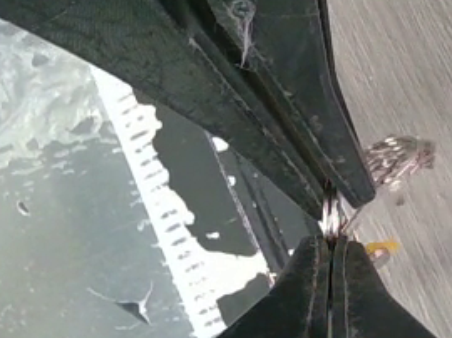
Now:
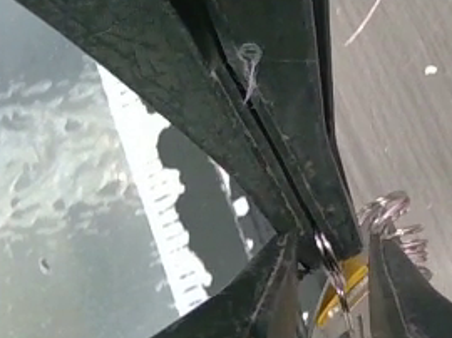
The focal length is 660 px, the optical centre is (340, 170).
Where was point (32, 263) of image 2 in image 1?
[10, 206]
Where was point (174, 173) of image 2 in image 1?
[150, 109]
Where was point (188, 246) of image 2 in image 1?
[168, 184]
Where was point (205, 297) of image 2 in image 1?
[188, 235]
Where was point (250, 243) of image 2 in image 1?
[232, 180]
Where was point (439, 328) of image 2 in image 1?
on the gripper
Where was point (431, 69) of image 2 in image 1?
out of view
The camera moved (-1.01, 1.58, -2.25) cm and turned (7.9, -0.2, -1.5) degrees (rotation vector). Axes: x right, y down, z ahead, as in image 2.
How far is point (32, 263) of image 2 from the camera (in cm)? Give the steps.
In image 1: (10, 206)
Lens distortion: small
Without the rotation = (10, 206) rotated by (-7.9, 0.2, 1.5) degrees = (5, 290)
Parallax in x = 5 - 32 = -27 px
Pixels from centre = 5 - 340 = -335 px
Depth = (focal length * move right - pixels from centre * move ahead) / parallax = (660 * (-1.01) - (-335) * (-2.25)) / (-27) = (-666.6 - 753.75) / (-27) = -1420.35 / (-27) = 52.6 cm
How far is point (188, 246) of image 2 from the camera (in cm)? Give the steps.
In image 1: (168, 184)
Lens distortion: small
Without the rotation = (168, 184) rotated by (-7.9, 0.2, 1.5) degrees = (167, 271)
Parallax in y = 271 - 246 = 25 px
Pixels from centre = 271 - 170 = 101 px
Depth = (focal length * move down - pixels from centre * move ahead) / parallax = (660 * 1.58 - 101 * (-2.25)) / 25 = (1042.8 - (-227.25)) / 25 = 1270.05 / 25 = 50.8 cm
